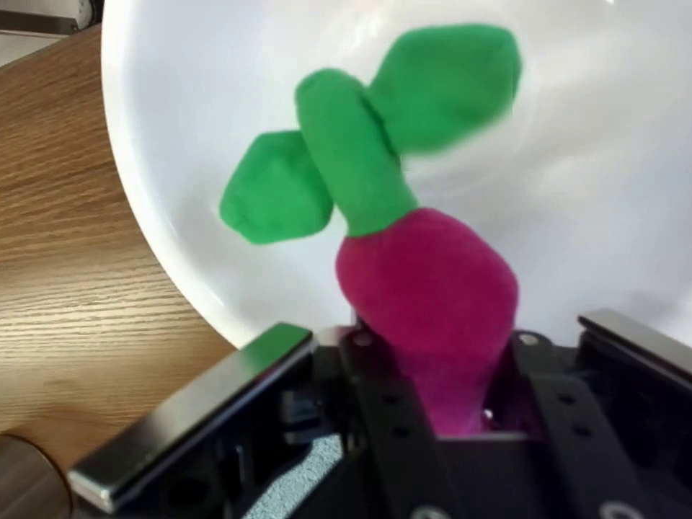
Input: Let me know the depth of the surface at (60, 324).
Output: 33.6 centimeters
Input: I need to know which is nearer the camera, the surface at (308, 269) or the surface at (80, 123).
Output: The surface at (308, 269)
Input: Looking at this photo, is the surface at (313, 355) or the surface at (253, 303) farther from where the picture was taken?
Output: The surface at (253, 303)
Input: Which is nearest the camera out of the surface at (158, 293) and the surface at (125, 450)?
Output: The surface at (125, 450)
